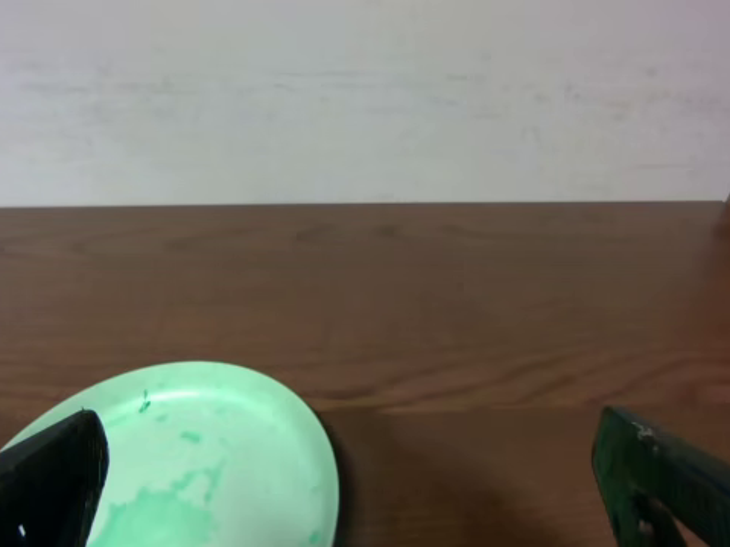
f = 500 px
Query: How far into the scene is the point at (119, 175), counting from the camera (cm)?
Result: approx. 57.1 centimetres
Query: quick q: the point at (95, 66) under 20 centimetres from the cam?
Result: no
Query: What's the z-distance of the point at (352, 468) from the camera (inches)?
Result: approx. 11.3 inches
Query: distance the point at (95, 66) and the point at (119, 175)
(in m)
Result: approx. 0.123 metres
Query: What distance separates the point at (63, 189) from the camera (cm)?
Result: approx. 57.3 centimetres
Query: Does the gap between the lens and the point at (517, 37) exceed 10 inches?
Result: yes
